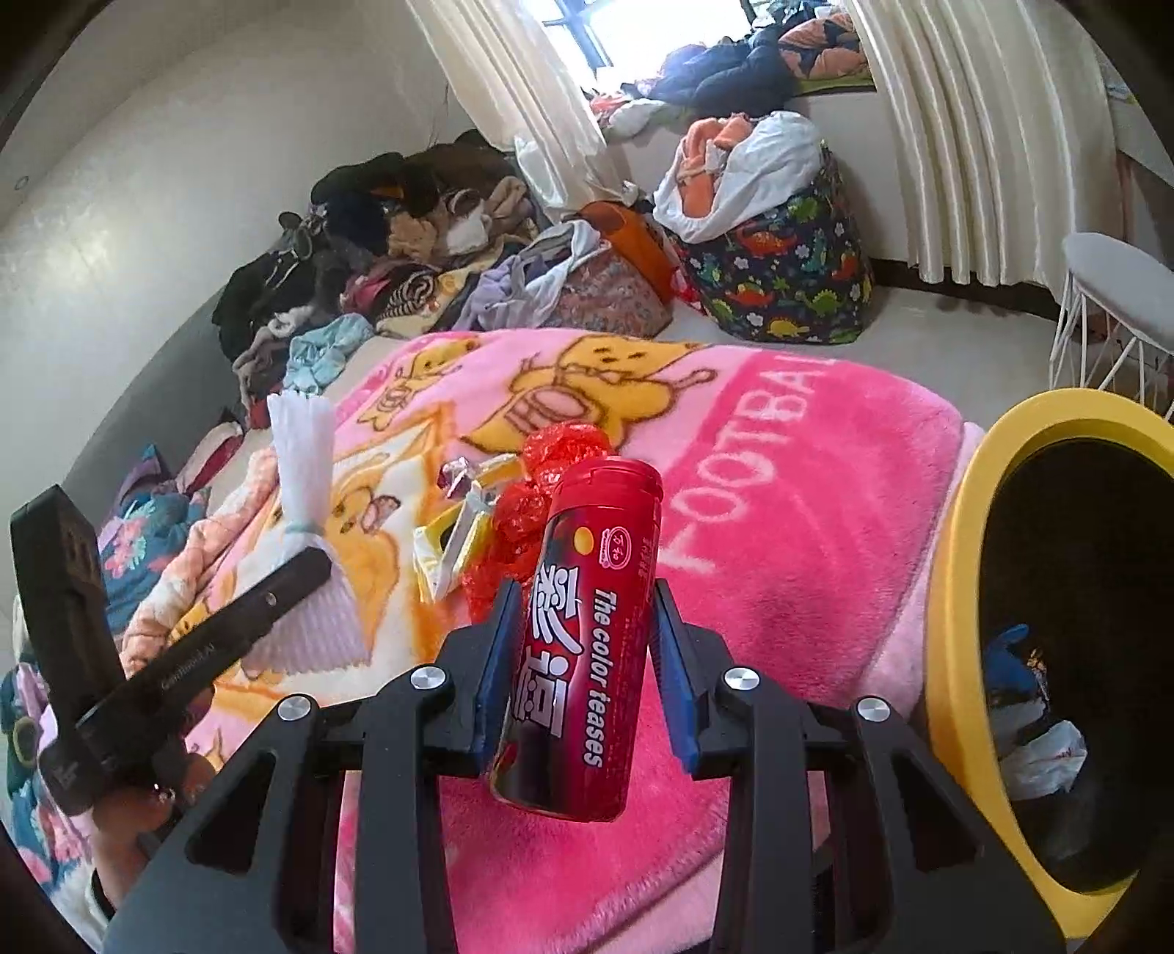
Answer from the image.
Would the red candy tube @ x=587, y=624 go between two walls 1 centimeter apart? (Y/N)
N
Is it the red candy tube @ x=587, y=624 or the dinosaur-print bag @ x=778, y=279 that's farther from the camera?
The farther one is the dinosaur-print bag.
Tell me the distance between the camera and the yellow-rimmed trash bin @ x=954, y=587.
Roughly 11.7 centimeters from the viewpoint.
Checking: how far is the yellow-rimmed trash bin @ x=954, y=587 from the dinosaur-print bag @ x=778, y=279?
About 104.0 centimeters, straight-line.
